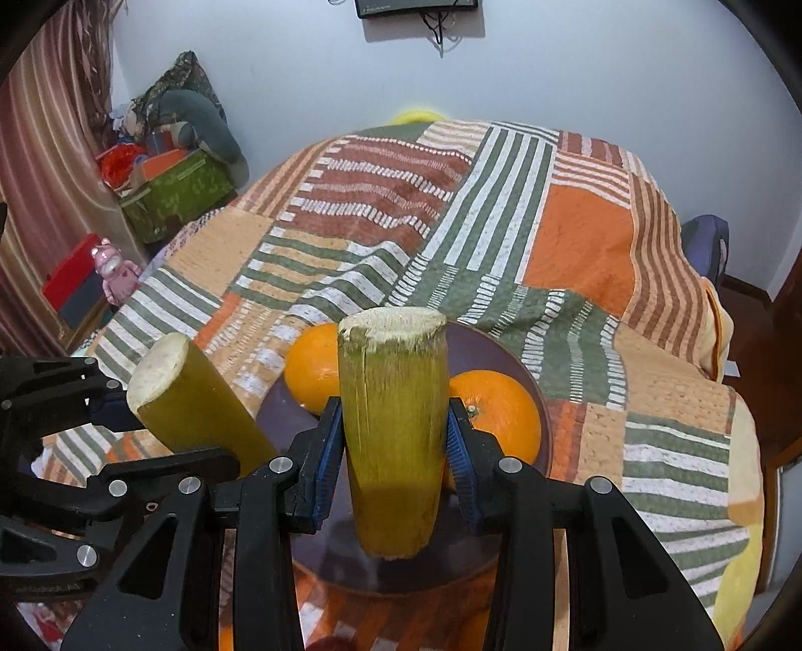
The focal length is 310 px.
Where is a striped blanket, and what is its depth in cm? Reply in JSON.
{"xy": [544, 238], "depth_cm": 27.7}
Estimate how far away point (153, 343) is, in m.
0.266
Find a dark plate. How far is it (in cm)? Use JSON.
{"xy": [332, 555], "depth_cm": 13.9}
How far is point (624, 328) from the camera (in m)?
0.234
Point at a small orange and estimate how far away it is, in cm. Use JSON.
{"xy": [310, 369], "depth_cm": 18.5}
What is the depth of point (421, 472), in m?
0.099
